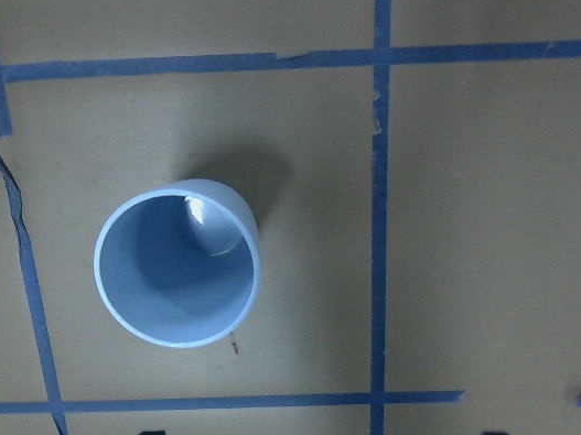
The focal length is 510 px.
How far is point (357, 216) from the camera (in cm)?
34.1
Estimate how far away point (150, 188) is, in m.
0.337
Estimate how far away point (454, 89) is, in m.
0.316
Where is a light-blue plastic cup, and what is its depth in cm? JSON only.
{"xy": [178, 250], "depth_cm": 33.7}
